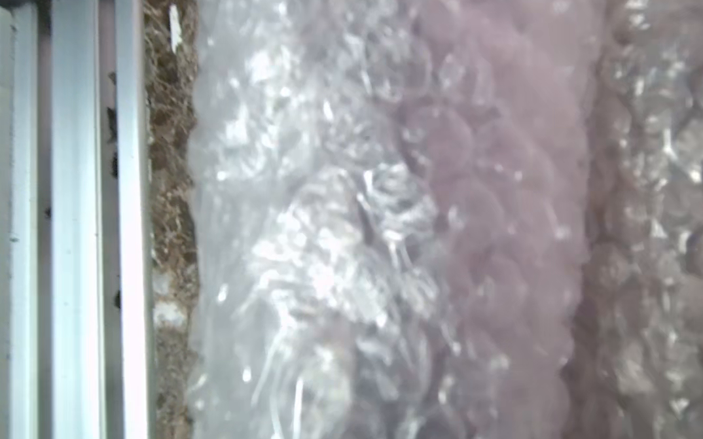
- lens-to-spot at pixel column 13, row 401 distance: 164mm
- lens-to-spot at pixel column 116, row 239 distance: 156mm
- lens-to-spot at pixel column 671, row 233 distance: 98mm
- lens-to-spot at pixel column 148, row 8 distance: 158mm
